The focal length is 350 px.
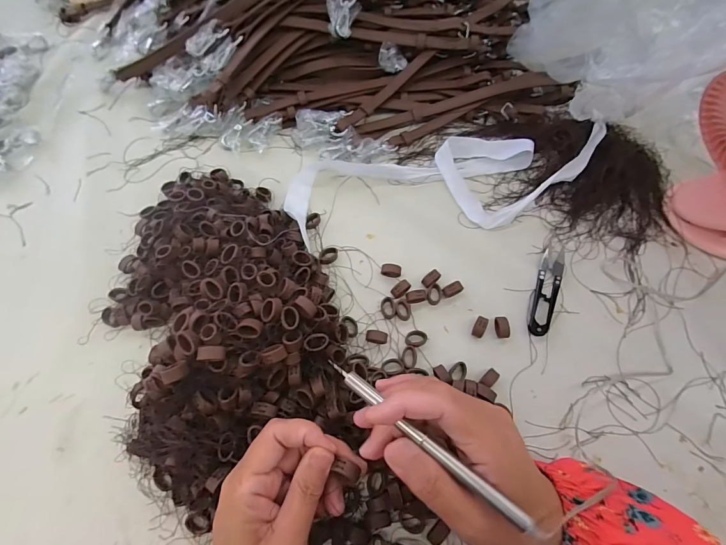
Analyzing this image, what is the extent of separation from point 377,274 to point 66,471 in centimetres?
33.2

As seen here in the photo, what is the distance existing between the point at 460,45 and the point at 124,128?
0.450m

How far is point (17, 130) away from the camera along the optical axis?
45.2 cm

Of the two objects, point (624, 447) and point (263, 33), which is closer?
point (624, 447)

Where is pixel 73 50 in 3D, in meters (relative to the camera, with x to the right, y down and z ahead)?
(-0.430, -0.330, 0.527)

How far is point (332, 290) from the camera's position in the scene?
14.24 inches

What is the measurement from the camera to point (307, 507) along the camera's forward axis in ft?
0.720

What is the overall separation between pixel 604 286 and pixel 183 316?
0.405 meters

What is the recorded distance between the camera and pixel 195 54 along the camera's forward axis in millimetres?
444

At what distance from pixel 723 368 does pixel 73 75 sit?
0.851 meters

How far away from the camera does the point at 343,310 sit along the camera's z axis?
0.366 metres

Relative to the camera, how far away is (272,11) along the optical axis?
43.8cm

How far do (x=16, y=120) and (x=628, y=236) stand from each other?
29.80 inches

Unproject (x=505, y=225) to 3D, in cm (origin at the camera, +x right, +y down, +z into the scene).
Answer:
(16.0, -5.3, 39.9)

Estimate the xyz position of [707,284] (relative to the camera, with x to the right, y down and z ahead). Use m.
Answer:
(0.338, 0.012, 0.348)

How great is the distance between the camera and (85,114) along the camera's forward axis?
1.577 feet

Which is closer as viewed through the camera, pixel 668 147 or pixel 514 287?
pixel 514 287

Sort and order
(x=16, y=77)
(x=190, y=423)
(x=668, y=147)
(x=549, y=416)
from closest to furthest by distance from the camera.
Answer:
(x=190, y=423) → (x=549, y=416) → (x=668, y=147) → (x=16, y=77)

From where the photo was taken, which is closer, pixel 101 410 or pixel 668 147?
pixel 101 410

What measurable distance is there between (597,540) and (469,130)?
418 mm

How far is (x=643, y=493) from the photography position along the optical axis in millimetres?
260

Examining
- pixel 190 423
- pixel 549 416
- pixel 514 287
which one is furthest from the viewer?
pixel 514 287

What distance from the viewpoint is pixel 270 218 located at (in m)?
0.380
